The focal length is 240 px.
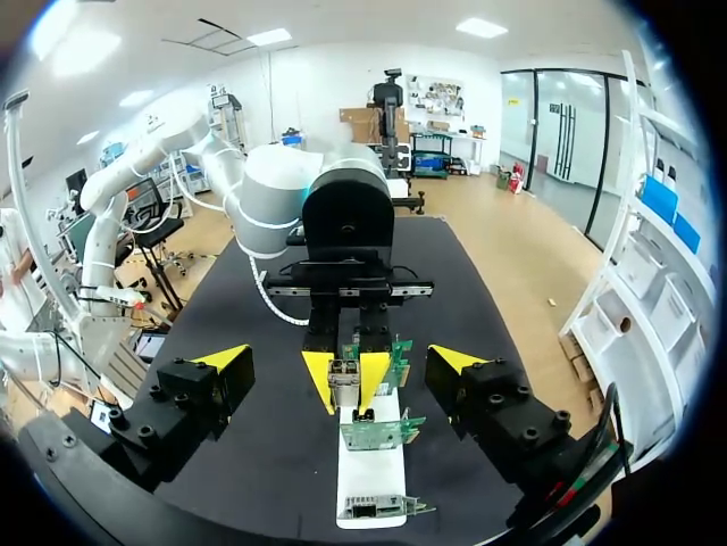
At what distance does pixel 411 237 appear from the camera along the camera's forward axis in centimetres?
63.7

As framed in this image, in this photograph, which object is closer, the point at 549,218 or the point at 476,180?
the point at 549,218

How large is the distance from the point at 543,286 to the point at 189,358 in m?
2.054

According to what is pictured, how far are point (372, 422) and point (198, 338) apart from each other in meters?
0.398

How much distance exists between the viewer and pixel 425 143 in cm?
340.8

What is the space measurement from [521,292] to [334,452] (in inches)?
66.05

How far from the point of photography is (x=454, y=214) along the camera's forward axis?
7.752ft

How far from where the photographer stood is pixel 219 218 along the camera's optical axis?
280.3cm

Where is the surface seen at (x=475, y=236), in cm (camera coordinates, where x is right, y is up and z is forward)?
(116.7, 26.8, 198.5)

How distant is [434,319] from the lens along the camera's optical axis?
1.328ft

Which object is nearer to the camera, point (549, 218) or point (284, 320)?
point (284, 320)

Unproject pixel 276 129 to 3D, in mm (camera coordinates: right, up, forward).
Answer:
(-1092, 2061, 3105)

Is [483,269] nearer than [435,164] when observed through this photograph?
Yes

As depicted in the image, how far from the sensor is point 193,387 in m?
0.058

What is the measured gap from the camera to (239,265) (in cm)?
58.0

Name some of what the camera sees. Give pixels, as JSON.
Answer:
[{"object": "optical module", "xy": [344, 373]}]

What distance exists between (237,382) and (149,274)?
108.43 inches

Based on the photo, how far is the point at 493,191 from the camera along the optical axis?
116.41 inches
